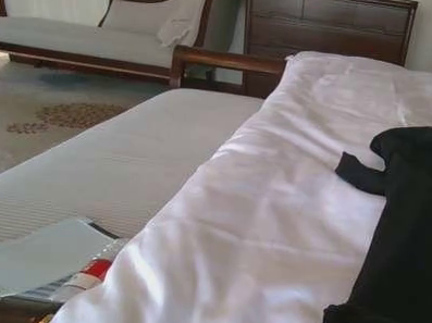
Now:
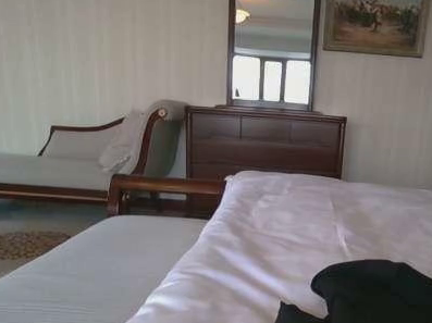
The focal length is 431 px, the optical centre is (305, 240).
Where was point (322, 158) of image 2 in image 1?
[386, 45]
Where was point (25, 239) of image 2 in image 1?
[90, 110]
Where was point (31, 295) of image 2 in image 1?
[109, 147]
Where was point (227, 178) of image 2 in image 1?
[288, 58]
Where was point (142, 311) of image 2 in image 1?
[217, 153]
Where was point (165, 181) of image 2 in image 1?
[226, 56]
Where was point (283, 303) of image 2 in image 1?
[345, 154]
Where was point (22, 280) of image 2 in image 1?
[100, 134]
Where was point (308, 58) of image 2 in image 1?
out of view
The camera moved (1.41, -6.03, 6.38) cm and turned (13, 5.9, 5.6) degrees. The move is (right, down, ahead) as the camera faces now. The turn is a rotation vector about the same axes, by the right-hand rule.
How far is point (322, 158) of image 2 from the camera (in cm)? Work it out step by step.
Same point in image 1: (386, 45)
Lens distortion: small
Without the rotation = (386, 45) rotated by (-13, -5.9, -5.6) degrees = (323, 151)
Disparity in y = 151 - 158 = -7 px, too small to triangulate
Estimated depth ~ 312.6 cm
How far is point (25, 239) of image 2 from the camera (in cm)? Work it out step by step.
Same point in image 1: (90, 110)
Lens distortion: small
Without the rotation = (90, 110) rotated by (-13, -5.9, -5.6) degrees = (33, 231)
Disparity in x = 33 - 25 = 8 px, too small to triangulate
Estimated depth ~ 257.6 cm
